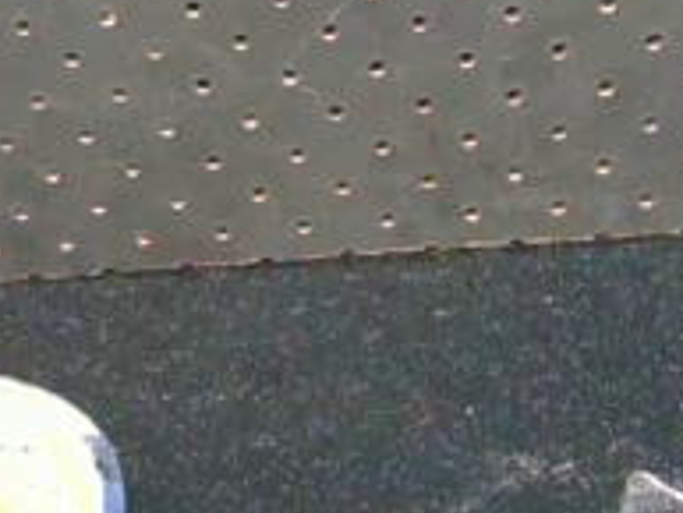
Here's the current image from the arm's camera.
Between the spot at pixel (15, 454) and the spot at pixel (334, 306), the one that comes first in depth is the spot at pixel (15, 454).
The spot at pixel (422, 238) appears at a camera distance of 15.0 inches.
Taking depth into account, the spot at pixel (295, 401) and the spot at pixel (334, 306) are 1.7 inches apart.
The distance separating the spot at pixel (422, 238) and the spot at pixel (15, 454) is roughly 6.2 inches.
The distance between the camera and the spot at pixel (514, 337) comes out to 13.8 inches.
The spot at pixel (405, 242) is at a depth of 15.0 inches.
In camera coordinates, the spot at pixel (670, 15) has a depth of 13.6 inches.
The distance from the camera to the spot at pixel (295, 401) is 13.1 inches.
